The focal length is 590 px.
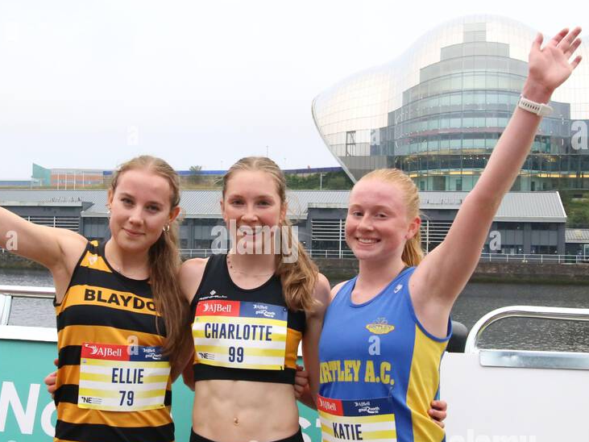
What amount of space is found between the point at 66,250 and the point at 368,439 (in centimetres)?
127

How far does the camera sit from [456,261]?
182 cm

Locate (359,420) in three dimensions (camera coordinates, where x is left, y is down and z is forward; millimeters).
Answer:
(-207, 635, 1845)

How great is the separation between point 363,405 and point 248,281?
571 millimetres

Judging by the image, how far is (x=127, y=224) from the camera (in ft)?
6.80

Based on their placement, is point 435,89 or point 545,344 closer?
point 545,344

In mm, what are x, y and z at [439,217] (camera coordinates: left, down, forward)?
(-8878, -136, 37294)

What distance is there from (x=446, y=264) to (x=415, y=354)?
0.30 meters

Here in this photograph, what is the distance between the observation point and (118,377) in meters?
1.96

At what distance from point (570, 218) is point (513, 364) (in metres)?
43.8

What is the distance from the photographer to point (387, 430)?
182cm

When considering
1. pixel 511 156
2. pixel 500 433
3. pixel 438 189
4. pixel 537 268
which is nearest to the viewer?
pixel 511 156

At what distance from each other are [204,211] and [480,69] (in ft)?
143

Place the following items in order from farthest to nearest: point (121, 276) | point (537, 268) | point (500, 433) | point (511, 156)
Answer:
point (537, 268), point (500, 433), point (121, 276), point (511, 156)

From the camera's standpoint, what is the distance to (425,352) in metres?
1.88

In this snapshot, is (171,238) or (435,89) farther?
(435,89)

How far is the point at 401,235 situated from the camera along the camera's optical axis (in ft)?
6.69

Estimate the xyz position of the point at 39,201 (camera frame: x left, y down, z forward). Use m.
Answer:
(11.24, -0.86, 25.57)

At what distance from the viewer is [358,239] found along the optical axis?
203 cm

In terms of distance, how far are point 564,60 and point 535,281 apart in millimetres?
29800

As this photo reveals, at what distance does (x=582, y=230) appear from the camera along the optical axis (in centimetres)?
3954

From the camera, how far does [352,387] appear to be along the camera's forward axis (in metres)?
1.86
